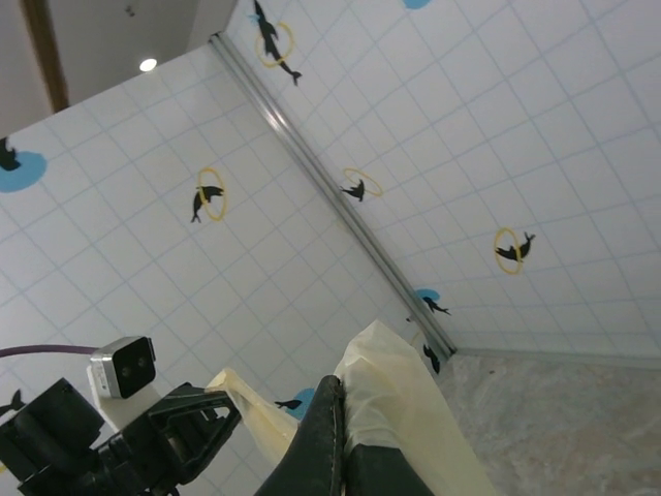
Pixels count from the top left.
Operator: Is pixel (406, 204) at a shallower depth than pixel (561, 288)?
Robot: no
Operator: Hey, which is nearer the camera, pixel (62, 268) or pixel (70, 399)?
Robot: pixel (70, 399)
Operator: Pixel (270, 234) from pixel (406, 204), distance, in millimeters?
Robot: 305 millimetres
Operator: Given 320 millimetres, is pixel (484, 415) nearer the camera than that?
Robot: no
Operator: What's the camera depth reading for pixel (270, 234), in millimeters?
Robot: 903 millimetres
Operator: please estimate depth for pixel (621, 280)
Use millimeters.
Robot: 631 millimetres
Operator: How much is the distance from pixel (561, 288) to pixel (621, 280), in millimeters?
Robot: 102 millimetres
